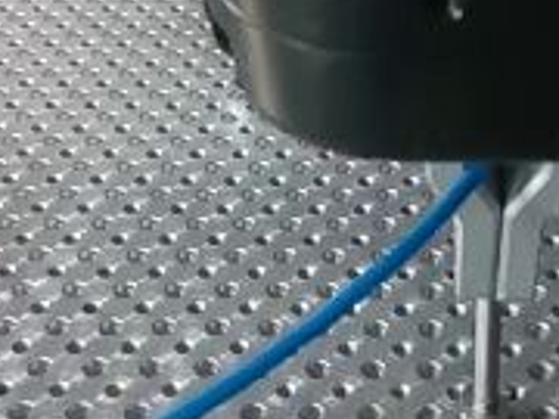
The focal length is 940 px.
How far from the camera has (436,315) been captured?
0.35m

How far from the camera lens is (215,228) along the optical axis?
16.01 inches

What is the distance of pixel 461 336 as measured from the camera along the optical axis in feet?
1.12

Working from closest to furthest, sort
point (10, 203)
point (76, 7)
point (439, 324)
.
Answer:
point (439, 324), point (10, 203), point (76, 7)

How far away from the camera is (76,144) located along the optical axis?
466 millimetres

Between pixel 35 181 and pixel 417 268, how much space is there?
18.2 cm

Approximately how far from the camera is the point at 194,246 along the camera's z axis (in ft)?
1.31

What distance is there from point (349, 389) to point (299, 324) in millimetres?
37

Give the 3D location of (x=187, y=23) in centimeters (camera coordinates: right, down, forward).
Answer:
(-5.0, -10.5, 55.0)

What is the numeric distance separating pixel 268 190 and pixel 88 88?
0.13m

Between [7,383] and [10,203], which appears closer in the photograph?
[7,383]

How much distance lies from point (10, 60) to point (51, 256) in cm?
17.0

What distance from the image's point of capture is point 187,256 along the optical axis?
399 millimetres

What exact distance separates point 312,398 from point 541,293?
100 mm

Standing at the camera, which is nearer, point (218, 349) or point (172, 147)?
point (218, 349)

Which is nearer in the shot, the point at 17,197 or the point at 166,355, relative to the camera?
the point at 166,355

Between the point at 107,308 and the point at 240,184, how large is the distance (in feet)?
0.28

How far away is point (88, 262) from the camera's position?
1.310 ft

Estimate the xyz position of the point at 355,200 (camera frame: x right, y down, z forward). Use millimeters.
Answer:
(33, -4, 411)

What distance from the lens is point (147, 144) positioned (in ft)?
1.51

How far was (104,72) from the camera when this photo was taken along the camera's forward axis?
0.52 m

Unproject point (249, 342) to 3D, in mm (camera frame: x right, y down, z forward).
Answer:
(-11, 49, 354)

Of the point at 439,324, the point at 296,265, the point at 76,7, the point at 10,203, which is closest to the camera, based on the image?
the point at 439,324
